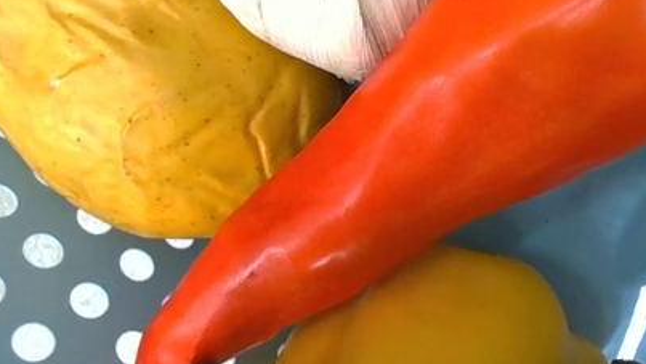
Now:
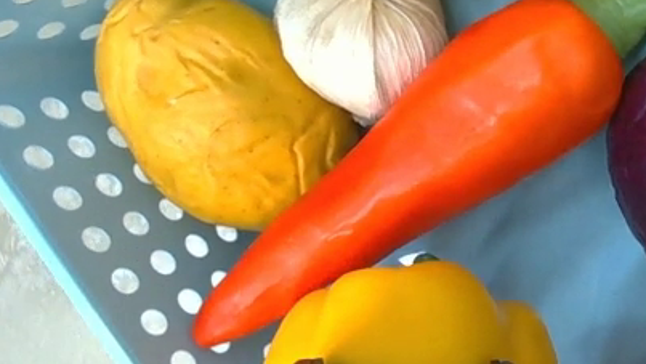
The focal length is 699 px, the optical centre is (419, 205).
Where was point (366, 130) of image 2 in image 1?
[353, 89]
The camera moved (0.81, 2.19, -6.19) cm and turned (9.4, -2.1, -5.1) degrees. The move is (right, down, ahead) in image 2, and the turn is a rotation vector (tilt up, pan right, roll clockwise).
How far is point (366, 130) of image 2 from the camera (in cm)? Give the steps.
Same point in image 1: (353, 89)
Lens distortion: small
Corrected for the turn = (353, 89) rotated by (-9.4, 2.1, 5.1) degrees = (385, 201)
Shift in y = 201 - 130 = 71 px
Pixels from centre = 201 - 205 = -4 px
Depth = (focal length * move down - pixels from centre * move ahead) / shift = (699 * 2.19 - (-4) * (-6.19)) / 71 = (1530.81 - 24.76) / 71 = 1506.05 / 71 = 21.2 cm
